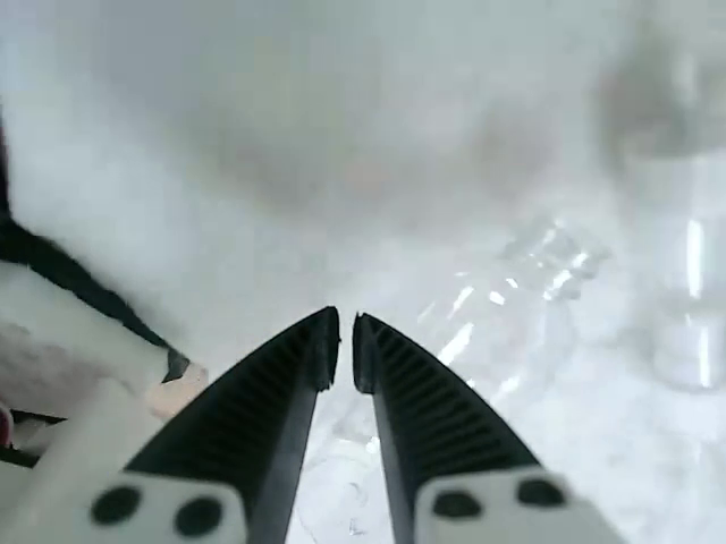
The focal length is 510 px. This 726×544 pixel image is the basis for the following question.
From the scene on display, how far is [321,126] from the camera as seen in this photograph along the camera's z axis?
0.440 ft

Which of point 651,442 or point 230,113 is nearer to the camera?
point 230,113

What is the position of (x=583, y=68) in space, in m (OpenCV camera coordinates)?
(0.051, -0.050, 0.125)

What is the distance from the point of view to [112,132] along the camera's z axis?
13.8cm

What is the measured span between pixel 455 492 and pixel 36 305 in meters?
0.14

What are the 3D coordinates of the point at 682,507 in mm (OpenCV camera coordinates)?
(123, 93, 203)

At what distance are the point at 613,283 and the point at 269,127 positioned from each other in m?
0.11

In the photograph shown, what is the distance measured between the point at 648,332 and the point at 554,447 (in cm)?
5.7

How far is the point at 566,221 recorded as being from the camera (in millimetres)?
145

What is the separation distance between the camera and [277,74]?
129 millimetres

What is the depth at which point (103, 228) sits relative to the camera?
0.15m

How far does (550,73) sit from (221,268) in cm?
10.6

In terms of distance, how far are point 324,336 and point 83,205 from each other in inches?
3.24

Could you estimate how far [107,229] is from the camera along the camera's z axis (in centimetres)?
15.2

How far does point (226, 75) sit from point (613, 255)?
0.388 feet

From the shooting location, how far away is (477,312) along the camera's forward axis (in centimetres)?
16.0

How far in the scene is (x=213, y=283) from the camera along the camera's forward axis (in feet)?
0.52

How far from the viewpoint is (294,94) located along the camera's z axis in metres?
0.13

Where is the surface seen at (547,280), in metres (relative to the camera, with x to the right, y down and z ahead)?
(0.053, 0.002, 0.154)
